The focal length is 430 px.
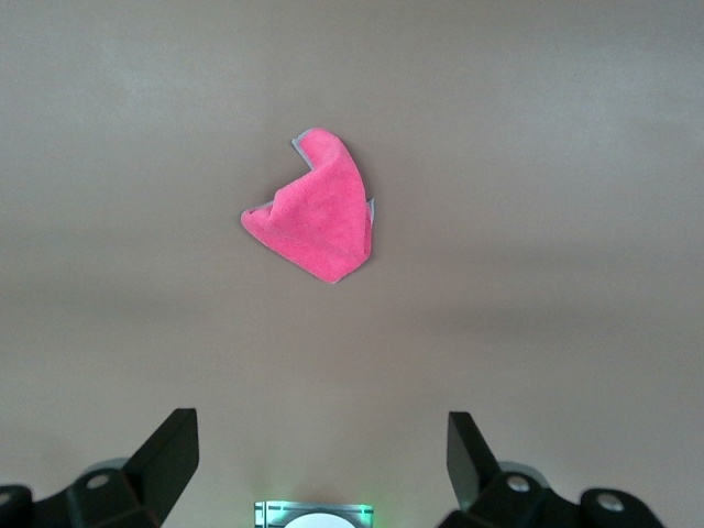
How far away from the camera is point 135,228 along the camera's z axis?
57.3 centimetres

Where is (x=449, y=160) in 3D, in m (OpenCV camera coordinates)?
(0.123, -0.138, 0.553)

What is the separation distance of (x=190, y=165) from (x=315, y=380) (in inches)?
13.77

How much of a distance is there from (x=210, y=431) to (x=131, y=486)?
610mm

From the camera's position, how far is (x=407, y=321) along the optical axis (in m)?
0.614

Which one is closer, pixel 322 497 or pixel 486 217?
pixel 486 217

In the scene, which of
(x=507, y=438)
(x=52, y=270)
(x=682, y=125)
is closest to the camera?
(x=682, y=125)

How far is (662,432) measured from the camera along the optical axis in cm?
67.1

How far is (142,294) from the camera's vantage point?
0.599 meters

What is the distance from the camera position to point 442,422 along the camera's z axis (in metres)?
0.661

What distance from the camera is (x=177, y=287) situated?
597mm

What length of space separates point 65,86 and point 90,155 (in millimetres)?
85

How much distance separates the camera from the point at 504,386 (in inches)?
25.38

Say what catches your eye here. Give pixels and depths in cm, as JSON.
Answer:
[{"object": "towel", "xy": [314, 209], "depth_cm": 52.8}]

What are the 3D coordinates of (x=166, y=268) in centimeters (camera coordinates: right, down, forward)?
(-26.1, 0.4, 58.9)

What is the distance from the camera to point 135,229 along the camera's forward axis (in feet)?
1.882

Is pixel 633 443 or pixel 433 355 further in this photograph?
pixel 633 443

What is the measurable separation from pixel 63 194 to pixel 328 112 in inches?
14.48
